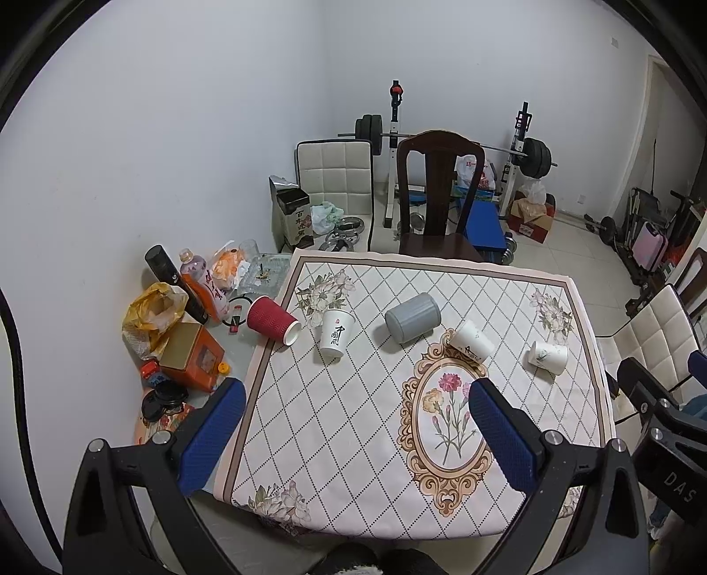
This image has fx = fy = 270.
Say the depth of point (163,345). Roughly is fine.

From where the picture was taken, point (163,345) is about 0.5 m away.

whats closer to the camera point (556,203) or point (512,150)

Between point (556,203) and point (512,150), the one more in the foreground is point (512,150).

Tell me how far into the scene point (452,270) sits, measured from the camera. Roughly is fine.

From the viewpoint of this photo, point (452,270) is 0.7 m away.

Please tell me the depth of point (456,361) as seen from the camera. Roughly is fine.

The distance between the camera and point (456,361) comes out to 0.6 m.

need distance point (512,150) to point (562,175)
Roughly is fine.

The estimated distance from point (562,175) to point (512,150) is 0.8 m.

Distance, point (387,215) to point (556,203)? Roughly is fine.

The distance from point (387,215) to point (556,203) is 1.8 m.

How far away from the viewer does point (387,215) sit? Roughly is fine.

As far as I can tell, point (387,215) is 2.1 m from the camera.

